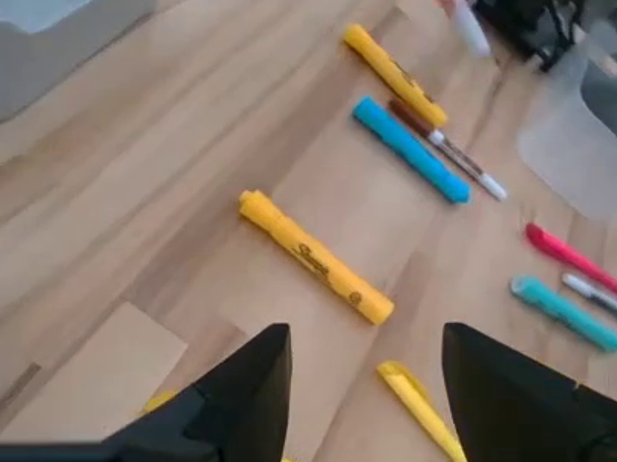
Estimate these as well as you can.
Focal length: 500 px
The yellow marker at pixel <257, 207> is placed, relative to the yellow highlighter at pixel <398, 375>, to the left in this shot.
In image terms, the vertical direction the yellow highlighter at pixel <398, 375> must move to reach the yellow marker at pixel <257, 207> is up.
